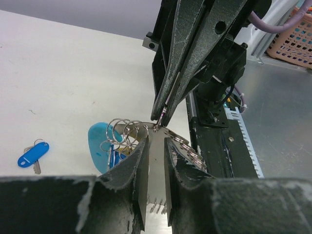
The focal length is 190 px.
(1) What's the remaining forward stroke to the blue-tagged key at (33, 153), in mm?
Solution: 63 mm
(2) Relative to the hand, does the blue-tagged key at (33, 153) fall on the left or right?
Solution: left
